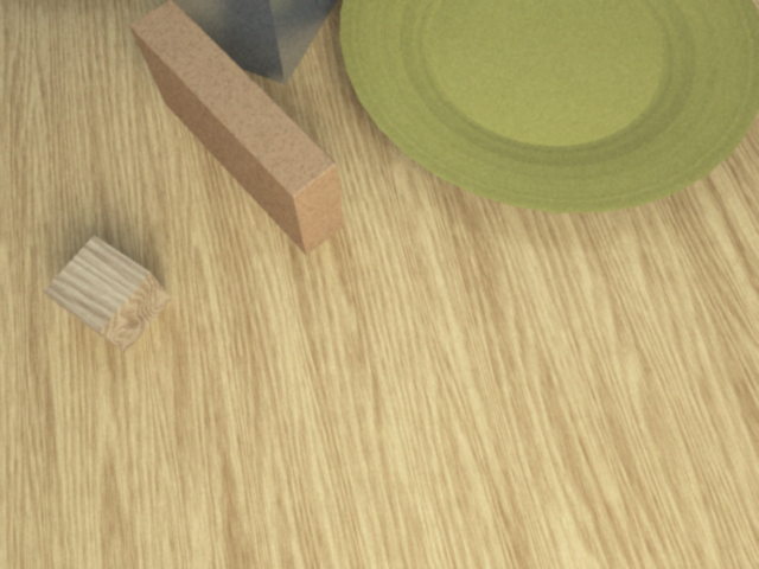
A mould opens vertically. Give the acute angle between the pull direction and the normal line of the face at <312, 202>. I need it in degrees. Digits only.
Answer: 90
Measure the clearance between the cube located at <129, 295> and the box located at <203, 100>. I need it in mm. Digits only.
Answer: 60
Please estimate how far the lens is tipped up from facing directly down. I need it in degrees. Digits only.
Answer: 22
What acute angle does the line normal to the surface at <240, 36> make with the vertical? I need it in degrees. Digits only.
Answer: 90
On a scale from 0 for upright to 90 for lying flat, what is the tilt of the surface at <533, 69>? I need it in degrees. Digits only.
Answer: 90
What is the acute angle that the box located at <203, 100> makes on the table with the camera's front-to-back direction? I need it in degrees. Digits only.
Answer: 43
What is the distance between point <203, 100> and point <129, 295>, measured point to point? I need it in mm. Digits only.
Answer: 86
